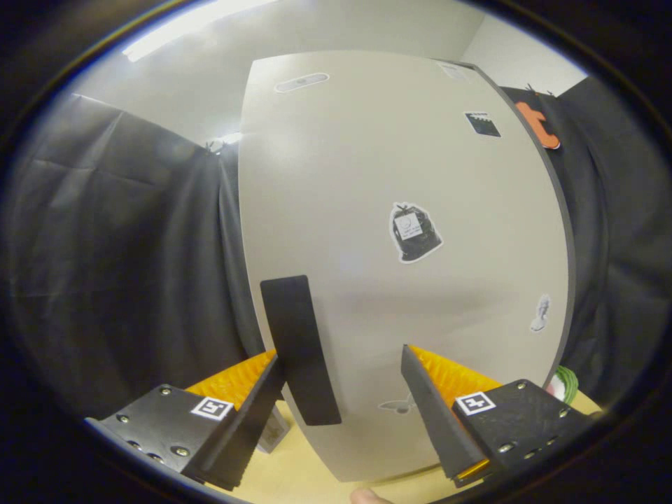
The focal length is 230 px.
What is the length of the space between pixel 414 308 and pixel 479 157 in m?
0.184

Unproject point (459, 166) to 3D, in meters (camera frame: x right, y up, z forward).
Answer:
(0.116, 0.095, 0.182)

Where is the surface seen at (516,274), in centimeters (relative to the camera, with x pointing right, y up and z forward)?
(17.0, -2.2, 16.8)

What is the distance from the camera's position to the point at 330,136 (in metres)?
0.189

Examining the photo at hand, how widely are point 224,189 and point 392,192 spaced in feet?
3.094

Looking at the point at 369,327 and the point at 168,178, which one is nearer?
the point at 369,327

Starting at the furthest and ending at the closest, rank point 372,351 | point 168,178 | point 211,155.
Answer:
point 211,155 > point 168,178 > point 372,351

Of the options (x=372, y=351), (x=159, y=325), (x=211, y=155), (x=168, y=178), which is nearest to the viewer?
(x=372, y=351)

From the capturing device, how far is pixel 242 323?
80.7 cm

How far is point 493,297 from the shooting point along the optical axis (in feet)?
0.543

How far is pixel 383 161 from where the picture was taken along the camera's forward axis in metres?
0.184

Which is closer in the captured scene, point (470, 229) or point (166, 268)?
point (470, 229)

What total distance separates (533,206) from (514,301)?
12.0 centimetres

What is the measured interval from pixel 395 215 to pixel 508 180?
0.462ft

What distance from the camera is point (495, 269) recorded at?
0.555ft

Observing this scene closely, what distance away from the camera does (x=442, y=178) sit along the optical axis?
0.593 feet

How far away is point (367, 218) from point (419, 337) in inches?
4.63

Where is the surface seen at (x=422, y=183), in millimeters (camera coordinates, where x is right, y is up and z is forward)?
(74, 68, 181)

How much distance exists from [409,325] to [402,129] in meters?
0.206

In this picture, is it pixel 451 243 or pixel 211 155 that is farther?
pixel 211 155

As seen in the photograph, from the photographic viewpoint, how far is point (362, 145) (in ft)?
0.613

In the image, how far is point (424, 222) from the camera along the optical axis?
0.578 ft

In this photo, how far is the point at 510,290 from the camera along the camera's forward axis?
16.6cm
